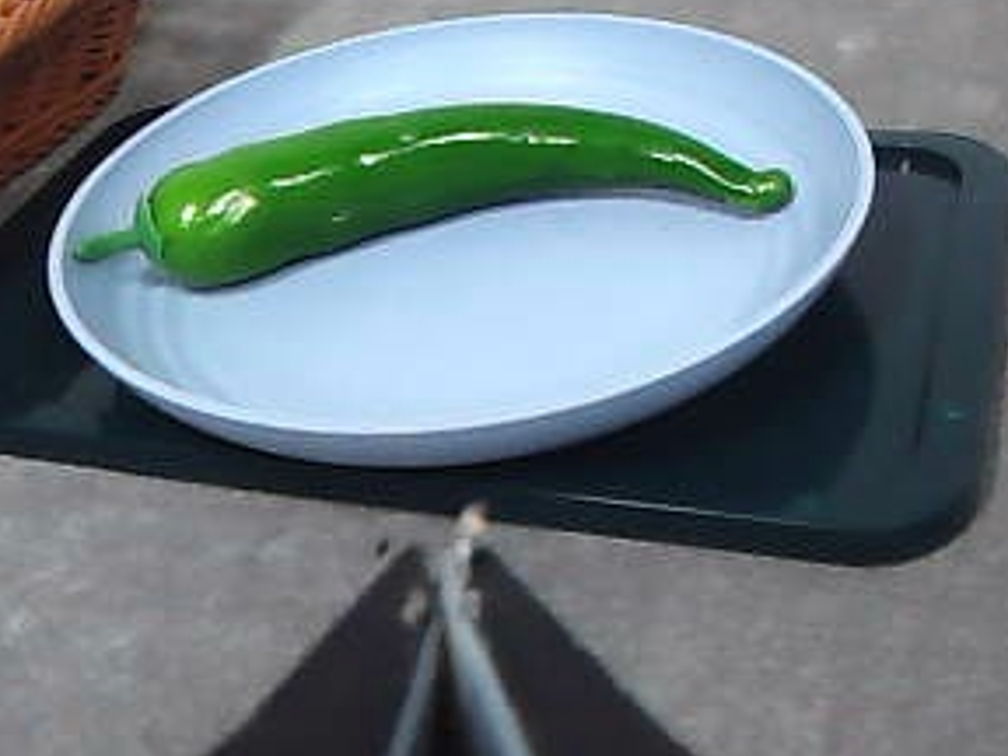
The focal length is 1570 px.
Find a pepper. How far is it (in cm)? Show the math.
Location: (257, 208)
Edge pixels: (134, 222), (709, 144)
Size in the image = √((709 - 134)² + (222 - 144)²) = 580 px
Physical size ≈ 14.7 cm
Depth = focal length × physical size / size in the image = 1570 × 14.7 / 580 = 39.8 cm
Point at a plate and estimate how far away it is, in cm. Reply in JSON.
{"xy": [512, 330], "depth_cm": 37.4}
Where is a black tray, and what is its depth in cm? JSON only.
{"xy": [841, 446], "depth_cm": 32.4}
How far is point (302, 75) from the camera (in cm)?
46.1
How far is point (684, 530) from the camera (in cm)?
31.5
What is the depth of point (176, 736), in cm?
28.7
